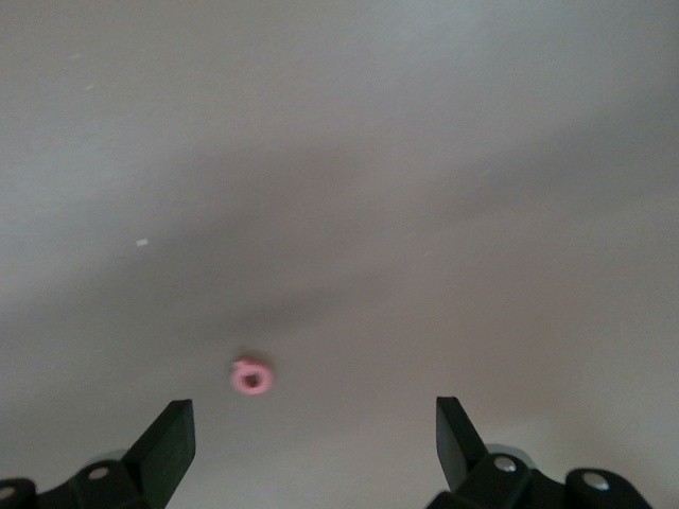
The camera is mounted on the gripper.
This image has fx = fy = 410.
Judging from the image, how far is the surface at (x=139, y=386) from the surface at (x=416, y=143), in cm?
roughly 32.4 cm
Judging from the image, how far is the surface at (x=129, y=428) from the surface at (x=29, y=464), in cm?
roughly 11.4 cm
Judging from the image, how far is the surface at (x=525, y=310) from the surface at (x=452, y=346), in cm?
roughly 7.1 cm
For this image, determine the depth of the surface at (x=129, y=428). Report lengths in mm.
roughly 392 mm
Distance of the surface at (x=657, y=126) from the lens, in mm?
roughly 304 mm
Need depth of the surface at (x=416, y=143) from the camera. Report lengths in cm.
roughly 30.4 cm
